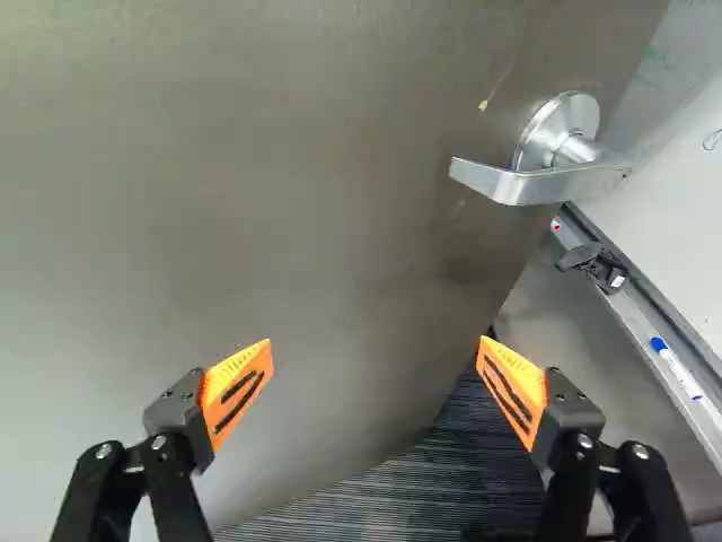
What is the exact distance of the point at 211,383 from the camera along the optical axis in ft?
0.43

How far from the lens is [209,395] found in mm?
120

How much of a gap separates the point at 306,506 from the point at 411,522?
0.32m

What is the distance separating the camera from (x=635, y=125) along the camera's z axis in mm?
612

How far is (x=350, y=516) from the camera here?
2.663 feet

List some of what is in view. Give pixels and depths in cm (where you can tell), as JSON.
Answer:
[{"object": "door", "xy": [283, 203]}, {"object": "lever handle", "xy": [530, 180]}, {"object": "marker tray", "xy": [649, 328], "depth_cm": 50.6}]

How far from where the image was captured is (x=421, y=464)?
3.007 feet

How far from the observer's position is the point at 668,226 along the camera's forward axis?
1.745ft

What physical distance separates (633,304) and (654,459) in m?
0.64

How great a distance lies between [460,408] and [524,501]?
329 millimetres

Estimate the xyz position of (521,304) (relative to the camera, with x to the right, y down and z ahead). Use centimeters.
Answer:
(67.3, 9.7, 120.2)

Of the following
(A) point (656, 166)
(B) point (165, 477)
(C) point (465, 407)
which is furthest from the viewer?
(C) point (465, 407)

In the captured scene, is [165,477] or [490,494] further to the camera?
[490,494]

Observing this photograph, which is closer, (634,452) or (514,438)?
(634,452)

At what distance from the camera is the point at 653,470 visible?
0.297ft

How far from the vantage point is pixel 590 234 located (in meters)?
0.72

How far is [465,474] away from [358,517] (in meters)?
0.38

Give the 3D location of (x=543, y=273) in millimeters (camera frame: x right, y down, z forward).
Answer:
(700, -36, 1094)
